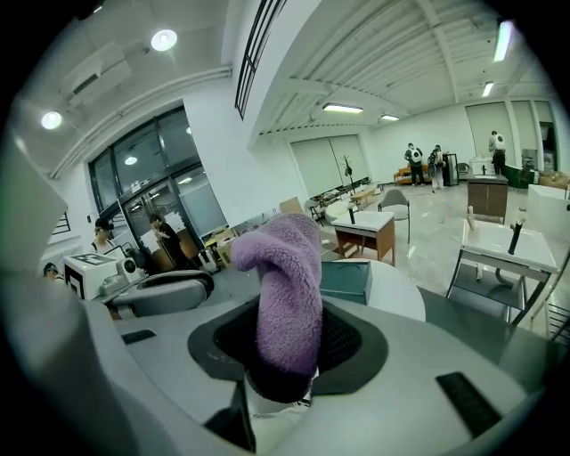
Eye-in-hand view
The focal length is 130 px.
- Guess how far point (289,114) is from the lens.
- Close to 2.471 m.
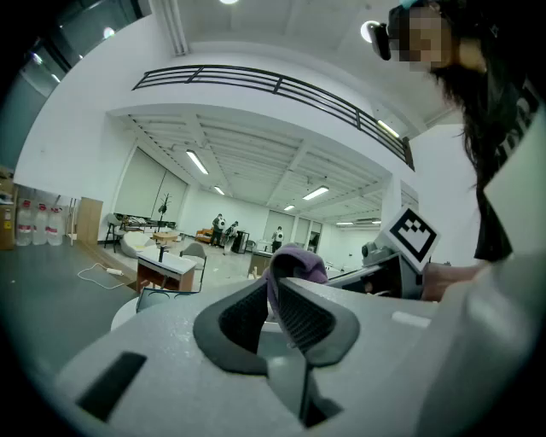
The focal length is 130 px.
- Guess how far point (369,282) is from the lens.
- Close to 0.115 m.
